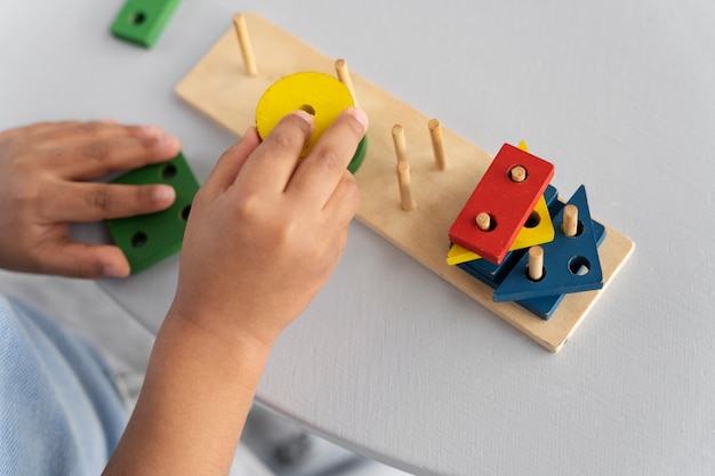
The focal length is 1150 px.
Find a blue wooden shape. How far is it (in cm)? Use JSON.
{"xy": [560, 261], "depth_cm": 59.7}
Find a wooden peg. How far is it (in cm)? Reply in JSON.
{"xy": [244, 45], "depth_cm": 68.0}
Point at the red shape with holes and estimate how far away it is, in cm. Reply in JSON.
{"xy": [501, 203], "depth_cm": 60.0}
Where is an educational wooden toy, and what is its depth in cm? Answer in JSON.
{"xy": [378, 168], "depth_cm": 65.4}
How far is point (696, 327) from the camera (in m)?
0.58
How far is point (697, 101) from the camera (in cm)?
63.6
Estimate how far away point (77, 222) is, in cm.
68.1
